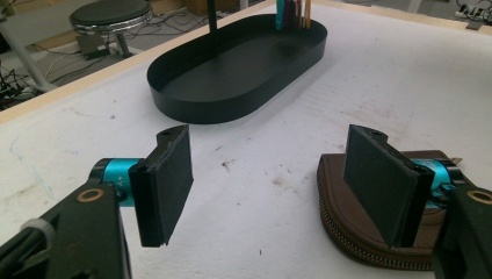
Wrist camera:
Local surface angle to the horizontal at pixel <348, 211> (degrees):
3
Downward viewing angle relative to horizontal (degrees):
43
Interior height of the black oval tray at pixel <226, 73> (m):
0.028
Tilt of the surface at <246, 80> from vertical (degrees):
89
